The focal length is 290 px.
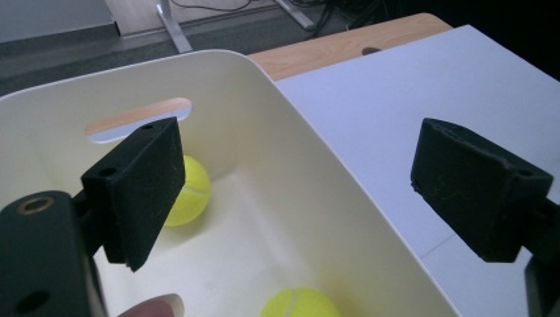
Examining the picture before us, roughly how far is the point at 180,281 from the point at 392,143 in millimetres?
300

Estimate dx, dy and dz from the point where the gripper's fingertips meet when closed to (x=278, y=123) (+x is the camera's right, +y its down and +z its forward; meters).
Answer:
(-0.006, -0.022, 0.111)

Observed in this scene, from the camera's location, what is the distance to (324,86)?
1.429 feet

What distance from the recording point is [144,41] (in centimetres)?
156.8

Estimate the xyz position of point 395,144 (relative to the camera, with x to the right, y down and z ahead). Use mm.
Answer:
(154, -19, 380)

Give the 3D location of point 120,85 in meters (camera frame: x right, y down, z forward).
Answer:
(-0.116, -0.053, 0.207)

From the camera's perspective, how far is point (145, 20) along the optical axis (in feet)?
5.544

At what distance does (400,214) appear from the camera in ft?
1.045

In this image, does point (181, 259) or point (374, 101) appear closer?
point (181, 259)

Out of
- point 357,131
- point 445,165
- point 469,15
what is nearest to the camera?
point 445,165

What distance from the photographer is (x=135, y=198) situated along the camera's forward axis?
0.070 m

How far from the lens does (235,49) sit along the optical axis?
5.313 feet

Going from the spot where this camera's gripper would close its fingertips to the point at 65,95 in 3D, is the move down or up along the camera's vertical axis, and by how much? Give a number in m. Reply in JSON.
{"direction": "up", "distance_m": 0.038}

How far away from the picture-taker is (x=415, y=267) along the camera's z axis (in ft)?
0.468

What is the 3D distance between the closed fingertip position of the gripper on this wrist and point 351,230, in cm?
10.0

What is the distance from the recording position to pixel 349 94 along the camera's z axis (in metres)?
0.432

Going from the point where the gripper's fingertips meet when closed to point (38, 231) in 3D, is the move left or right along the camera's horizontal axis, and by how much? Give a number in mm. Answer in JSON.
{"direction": "left", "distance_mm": 51}

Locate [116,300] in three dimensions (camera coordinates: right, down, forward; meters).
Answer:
(-0.138, 0.120, 0.241)

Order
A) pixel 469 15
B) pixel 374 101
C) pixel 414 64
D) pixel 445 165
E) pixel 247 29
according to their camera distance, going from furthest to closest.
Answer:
pixel 247 29, pixel 469 15, pixel 414 64, pixel 374 101, pixel 445 165

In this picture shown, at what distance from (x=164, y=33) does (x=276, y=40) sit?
0.650m

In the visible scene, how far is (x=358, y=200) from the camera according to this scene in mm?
165

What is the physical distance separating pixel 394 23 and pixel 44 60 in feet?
5.261

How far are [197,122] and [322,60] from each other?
0.330 m

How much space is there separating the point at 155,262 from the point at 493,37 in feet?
5.146

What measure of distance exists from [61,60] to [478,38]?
1713 millimetres

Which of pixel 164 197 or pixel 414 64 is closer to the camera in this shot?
pixel 164 197

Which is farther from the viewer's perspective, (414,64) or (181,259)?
(414,64)
